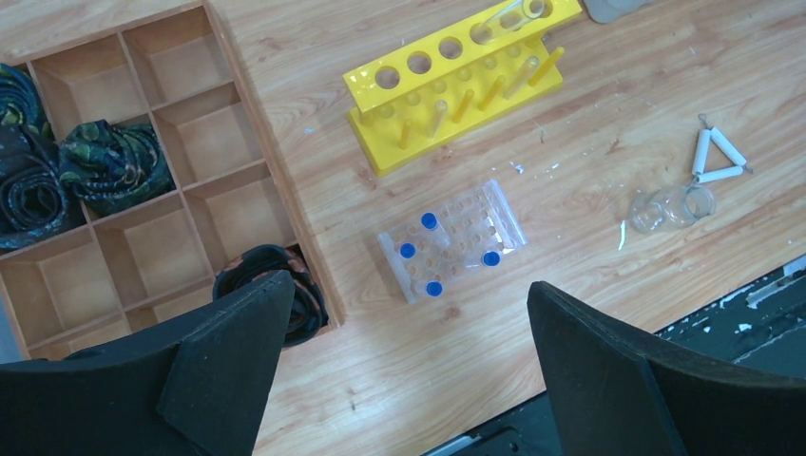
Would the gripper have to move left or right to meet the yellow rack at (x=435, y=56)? right
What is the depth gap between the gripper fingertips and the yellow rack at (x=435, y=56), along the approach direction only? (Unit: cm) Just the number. 26.9
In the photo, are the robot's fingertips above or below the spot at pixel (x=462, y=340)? above
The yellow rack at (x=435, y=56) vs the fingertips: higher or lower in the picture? higher
